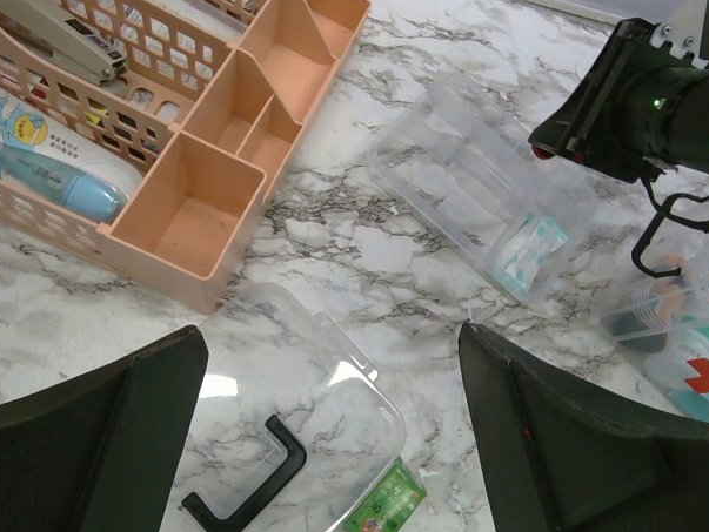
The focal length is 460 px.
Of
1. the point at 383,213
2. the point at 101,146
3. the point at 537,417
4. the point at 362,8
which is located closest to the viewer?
the point at 537,417

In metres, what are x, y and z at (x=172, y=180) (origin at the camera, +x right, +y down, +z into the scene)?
(-0.126, -0.059, 0.319)

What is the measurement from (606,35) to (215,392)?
628 millimetres

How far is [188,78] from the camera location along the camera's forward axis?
0.389 m

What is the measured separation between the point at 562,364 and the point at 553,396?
371mm

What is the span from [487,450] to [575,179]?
44.9cm

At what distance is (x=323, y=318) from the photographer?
0.369 m

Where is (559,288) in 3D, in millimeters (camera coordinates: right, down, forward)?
(197, 22, 443)

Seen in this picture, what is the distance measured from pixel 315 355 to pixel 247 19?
0.966 ft

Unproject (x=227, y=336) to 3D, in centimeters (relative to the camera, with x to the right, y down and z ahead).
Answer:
(-9.6, 5.3, 34.6)

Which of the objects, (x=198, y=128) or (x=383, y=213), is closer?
(x=198, y=128)

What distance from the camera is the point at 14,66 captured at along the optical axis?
306 mm

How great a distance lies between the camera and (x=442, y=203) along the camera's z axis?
1.434 feet

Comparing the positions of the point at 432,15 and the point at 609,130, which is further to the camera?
the point at 432,15

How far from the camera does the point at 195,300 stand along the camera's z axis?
1.044 feet

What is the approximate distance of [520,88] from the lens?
1.695 ft

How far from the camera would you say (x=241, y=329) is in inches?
13.79

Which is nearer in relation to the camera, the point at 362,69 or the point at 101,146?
the point at 101,146

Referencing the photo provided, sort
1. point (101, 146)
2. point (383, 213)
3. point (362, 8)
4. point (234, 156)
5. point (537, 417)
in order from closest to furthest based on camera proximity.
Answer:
1. point (537, 417)
2. point (234, 156)
3. point (101, 146)
4. point (383, 213)
5. point (362, 8)

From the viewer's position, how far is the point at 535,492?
0.089 m

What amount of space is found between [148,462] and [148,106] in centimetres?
35.4

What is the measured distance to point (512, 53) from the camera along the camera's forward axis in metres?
0.532

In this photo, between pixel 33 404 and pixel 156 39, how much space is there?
342 millimetres
